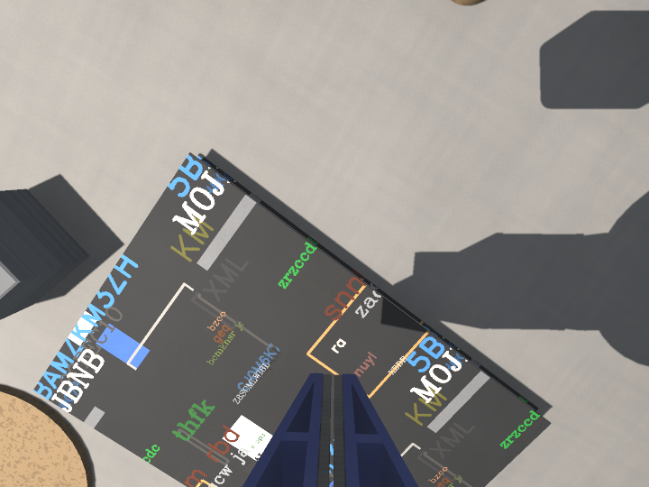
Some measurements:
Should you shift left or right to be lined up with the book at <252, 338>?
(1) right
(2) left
(2) left
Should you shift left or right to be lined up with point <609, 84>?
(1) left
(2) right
(2) right
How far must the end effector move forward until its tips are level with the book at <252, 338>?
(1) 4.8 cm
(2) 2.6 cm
(1) 4.8 cm
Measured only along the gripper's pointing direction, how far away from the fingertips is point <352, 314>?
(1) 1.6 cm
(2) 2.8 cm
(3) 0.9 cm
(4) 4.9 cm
(4) 4.9 cm
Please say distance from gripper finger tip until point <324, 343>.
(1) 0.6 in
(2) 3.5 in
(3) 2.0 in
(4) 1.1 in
(3) 2.0 in
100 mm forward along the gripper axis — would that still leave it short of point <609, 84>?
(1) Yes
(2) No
(2) No
